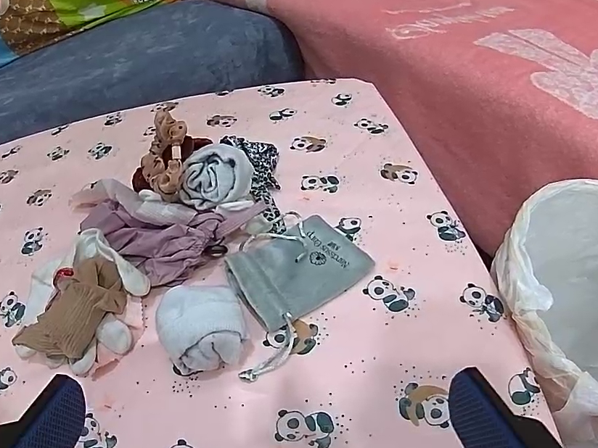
Versus the tan stocking, is the rolled pale-blue sock further right or further left in the image?
Right.
Is the rolled pale-blue sock less than 10 cm wide? Write 1 for yes and 0 for no.
1
Given that the crumpled mauve cloth at (x=165, y=240) won't move, must the tan stocking go left or right to reach it?
Right.
For moving the crumpled mauve cloth at (x=165, y=240) to the tan stocking, state the direction in the image: up or down.
Down.
